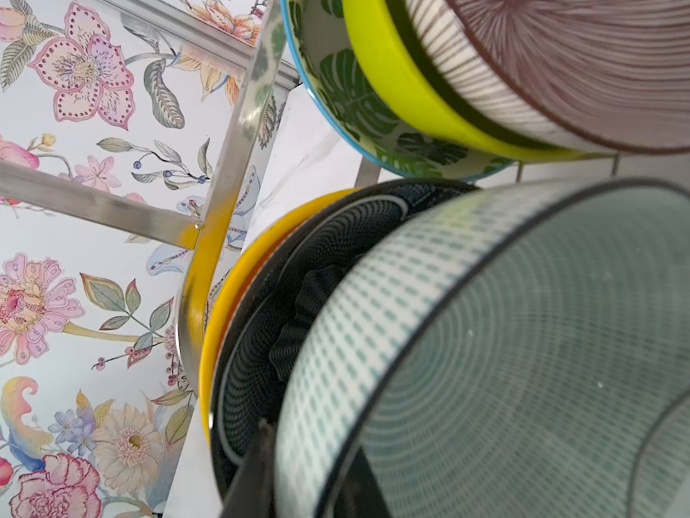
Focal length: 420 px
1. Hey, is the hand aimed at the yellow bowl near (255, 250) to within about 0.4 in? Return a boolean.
False
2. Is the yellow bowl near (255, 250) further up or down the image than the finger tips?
Up
